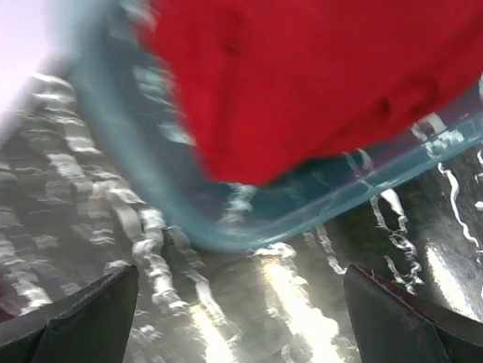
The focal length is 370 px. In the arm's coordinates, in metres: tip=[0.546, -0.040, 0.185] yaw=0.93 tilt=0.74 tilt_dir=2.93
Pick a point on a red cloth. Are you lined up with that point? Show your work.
Red cloth: pixel (287, 83)
Where the gripper would land if lowered straight down: (315, 210)
Error right in the picture: about -0.012 m
Error up in the picture: about 0.093 m
Picture right, in the arm's axes = (cos(yaw), sin(yaw)) = (cos(0.93), sin(0.93)) = (0.598, 0.802)
Picture up, in the arm's axes = (-sin(yaw), cos(yaw)) = (-0.802, 0.598)
Move = error right * picture right + error up * picture up = -0.012 * (0.598, 0.802) + 0.093 * (-0.802, 0.598) = (-0.082, 0.046) m
Goal = tip + move = (0.546, -0.040) + (-0.082, 0.046) = (0.464, 0.006) m
Length of the move = sqrt((-0.082)^2 + 0.046^2) = 0.094 m
Lined up (within 0.02 m)? 0.094 >= 0.02, so no
